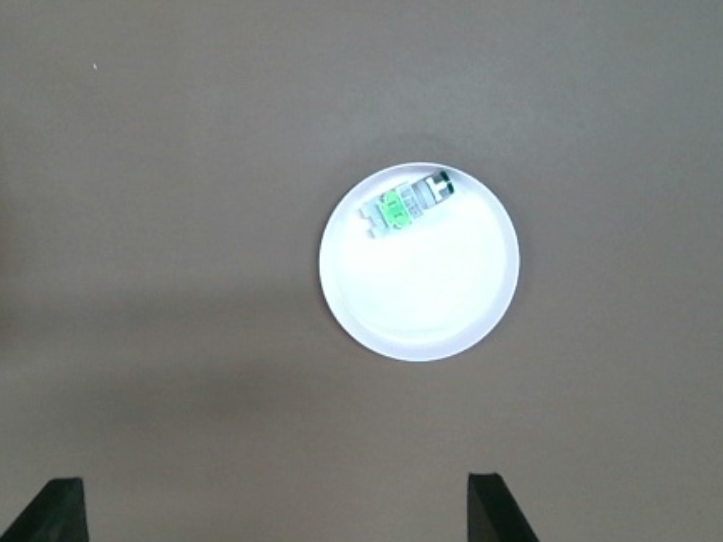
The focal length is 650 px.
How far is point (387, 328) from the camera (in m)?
0.615
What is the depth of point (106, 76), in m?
0.603
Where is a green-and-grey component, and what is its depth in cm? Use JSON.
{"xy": [400, 206], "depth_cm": 57.9}
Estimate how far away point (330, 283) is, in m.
0.605
